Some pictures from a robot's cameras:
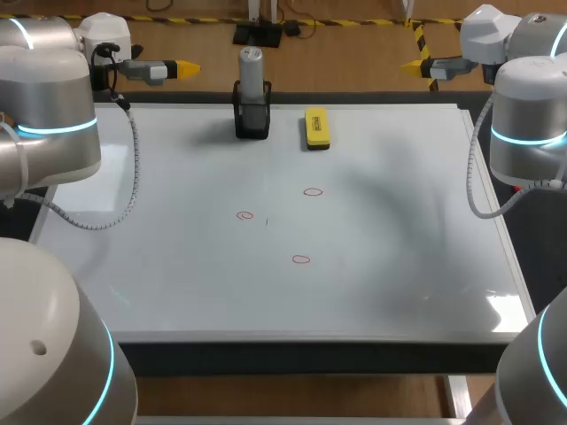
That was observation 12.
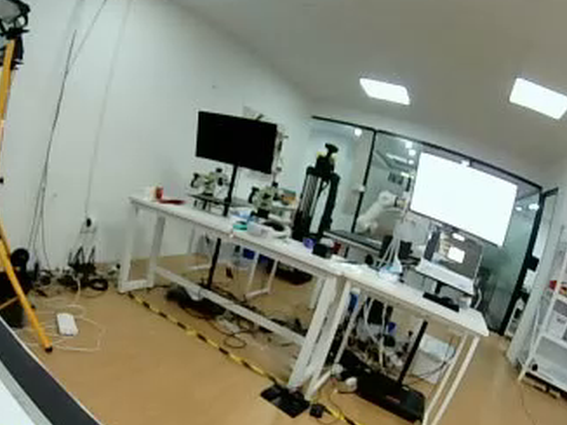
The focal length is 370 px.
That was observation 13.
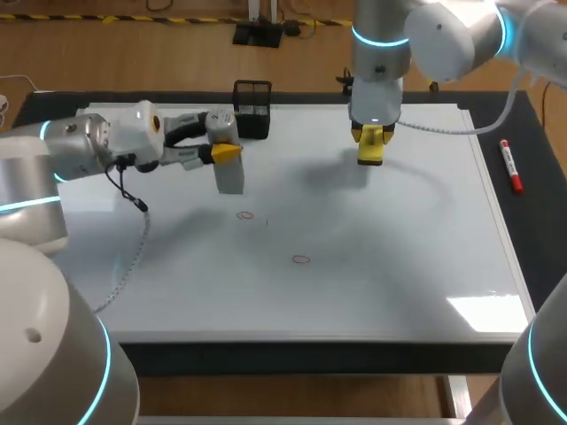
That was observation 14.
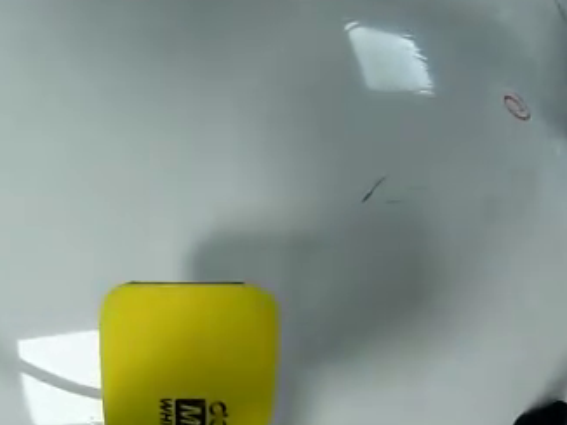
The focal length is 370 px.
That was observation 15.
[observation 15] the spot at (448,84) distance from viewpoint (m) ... 0.2
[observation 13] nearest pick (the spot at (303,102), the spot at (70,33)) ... spot at (70,33)
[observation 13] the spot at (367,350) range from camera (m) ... 2.6
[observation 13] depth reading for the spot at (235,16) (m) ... 3.4
